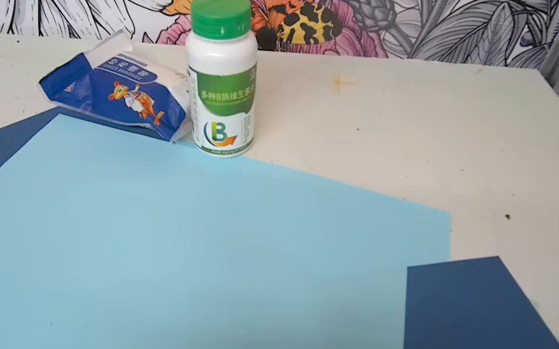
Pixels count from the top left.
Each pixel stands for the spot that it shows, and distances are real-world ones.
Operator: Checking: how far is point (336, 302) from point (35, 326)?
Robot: Approx. 166 mm
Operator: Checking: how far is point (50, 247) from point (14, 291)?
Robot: Approx. 31 mm
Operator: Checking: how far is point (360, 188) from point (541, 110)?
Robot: Approx. 204 mm
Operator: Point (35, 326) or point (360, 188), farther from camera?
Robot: Point (360, 188)
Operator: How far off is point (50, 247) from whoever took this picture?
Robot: Approx. 239 mm
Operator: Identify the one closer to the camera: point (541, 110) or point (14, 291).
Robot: Point (14, 291)
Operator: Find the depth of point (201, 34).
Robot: Approx. 247 mm
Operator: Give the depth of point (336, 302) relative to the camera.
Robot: Approx. 234 mm
